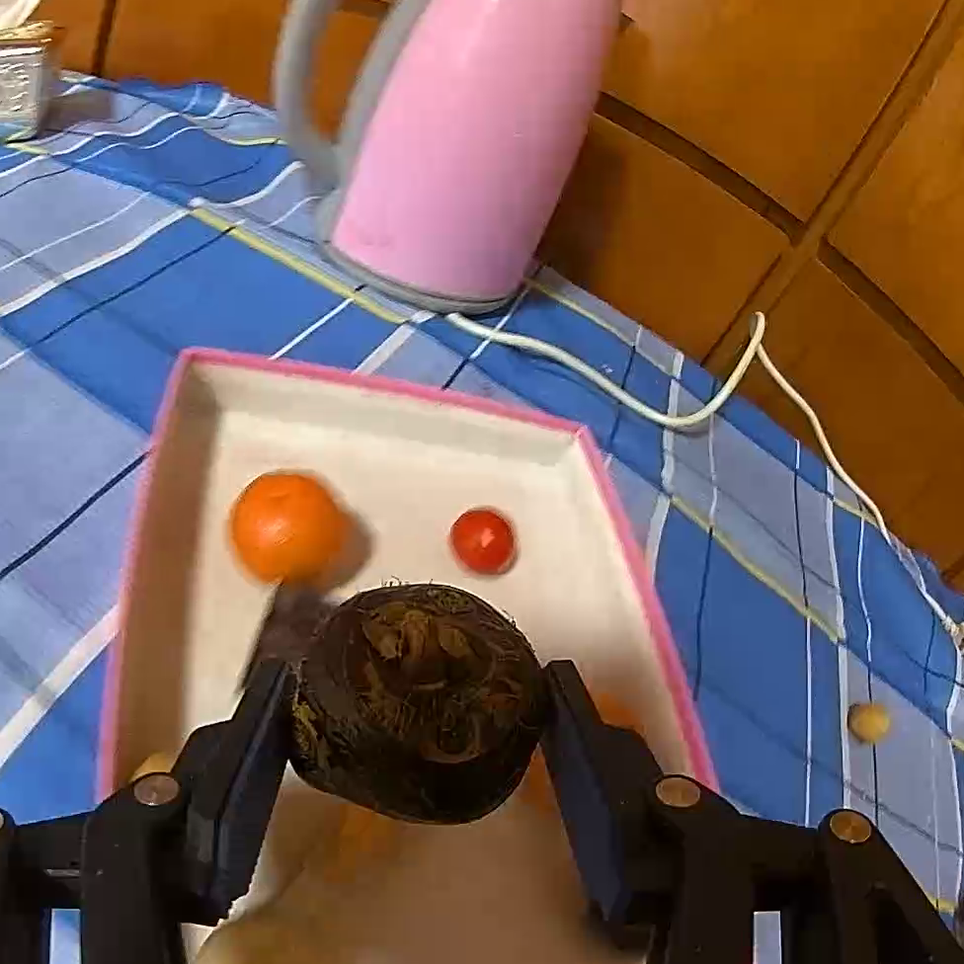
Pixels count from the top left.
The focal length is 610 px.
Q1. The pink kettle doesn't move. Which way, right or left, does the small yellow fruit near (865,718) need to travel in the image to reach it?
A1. left

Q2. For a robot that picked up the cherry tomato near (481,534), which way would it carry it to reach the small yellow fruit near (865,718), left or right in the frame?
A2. right

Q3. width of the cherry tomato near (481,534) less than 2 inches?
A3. yep

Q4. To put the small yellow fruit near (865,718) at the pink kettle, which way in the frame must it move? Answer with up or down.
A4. up

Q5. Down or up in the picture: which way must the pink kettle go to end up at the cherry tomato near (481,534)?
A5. down

